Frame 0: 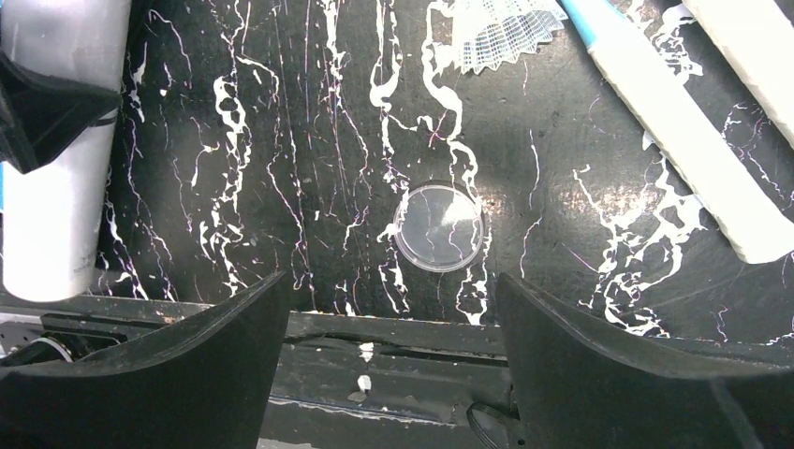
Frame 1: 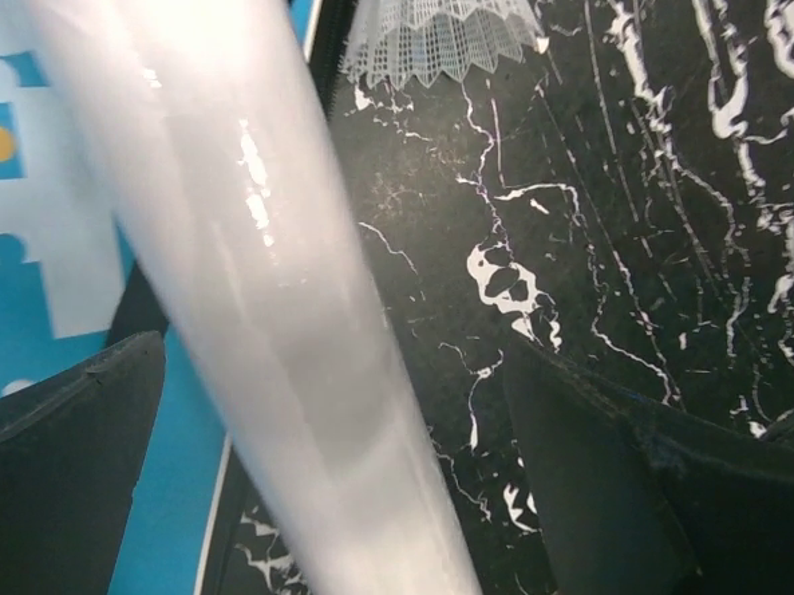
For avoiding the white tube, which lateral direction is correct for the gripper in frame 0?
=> Left.
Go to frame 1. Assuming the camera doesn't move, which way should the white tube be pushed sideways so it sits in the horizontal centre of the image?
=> Right.
